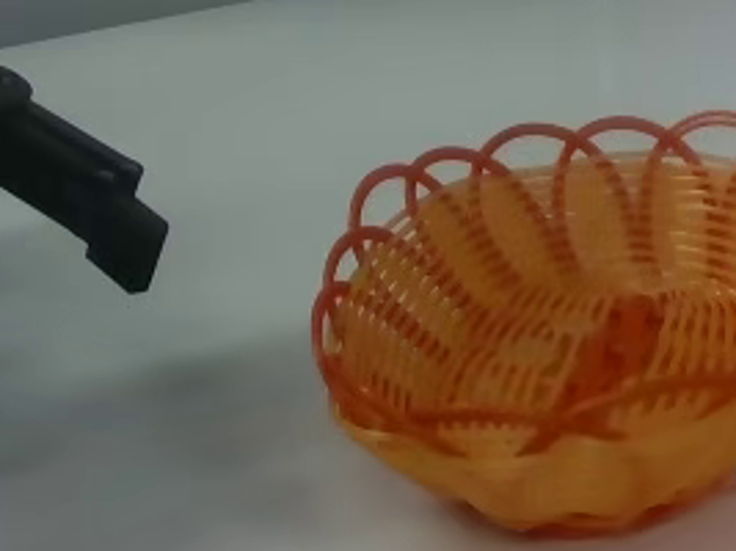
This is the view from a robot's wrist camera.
Operator: I want to know how far pixel (x=414, y=505) is from the basket @ (x=610, y=323). Reply in plain English. Write 'N/A' for anything that's not in the picture.
Robot: From pixel (x=414, y=505) to the basket @ (x=610, y=323) it is 0.086 m.
Operator: Say how much deeper pixel (x=274, y=232) sits than pixel (x=9, y=395). Reply in plain English.
Robot: The distance from the camera to pixel (x=274, y=232) exceeds that to pixel (x=9, y=395) by 0.108 m.
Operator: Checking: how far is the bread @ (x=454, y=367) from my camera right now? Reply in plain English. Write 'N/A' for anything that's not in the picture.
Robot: N/A
